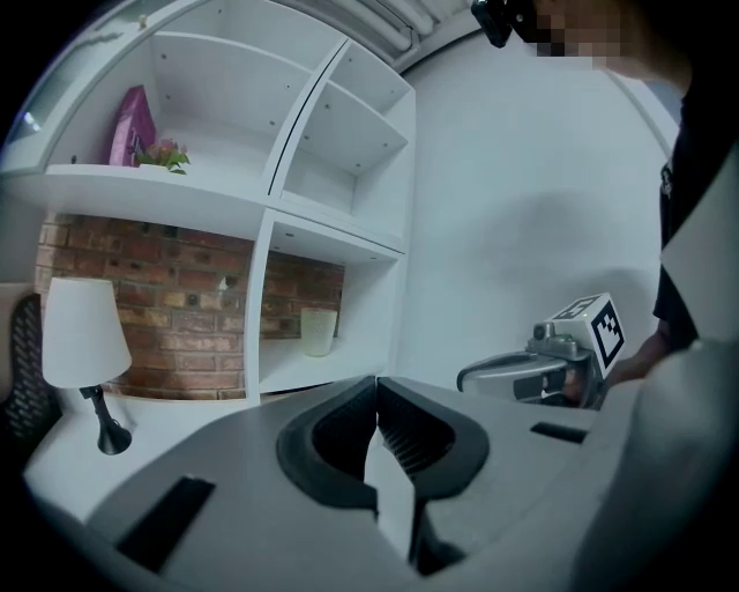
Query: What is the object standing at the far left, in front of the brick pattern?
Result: It is a table lamp with a white shade and a black base.
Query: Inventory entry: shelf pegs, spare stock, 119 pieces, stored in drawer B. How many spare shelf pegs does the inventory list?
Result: The inventory lists 119 pieces.
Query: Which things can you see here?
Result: I can see white shelves, a table lamp, a purple book or box, a small plant with pink flowers, a pale cup-like container, a gripper, a marker cube and part of a person.
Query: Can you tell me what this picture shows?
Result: A fisheye view from a gripper looks toward a white shelving unit with a brick-patterned back, with a lamp on the left and a person holding a device with a black-and-white marker on the right.
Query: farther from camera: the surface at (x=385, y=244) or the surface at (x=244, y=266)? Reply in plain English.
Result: The surface at (x=244, y=266) is the farther one.
